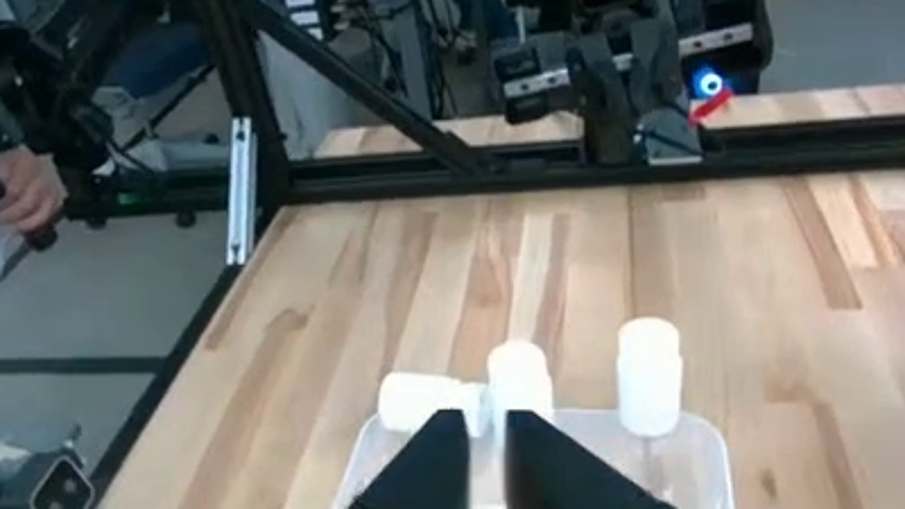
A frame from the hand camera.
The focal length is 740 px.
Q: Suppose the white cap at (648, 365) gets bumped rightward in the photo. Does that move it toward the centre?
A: no
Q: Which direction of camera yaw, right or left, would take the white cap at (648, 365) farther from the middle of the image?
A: left
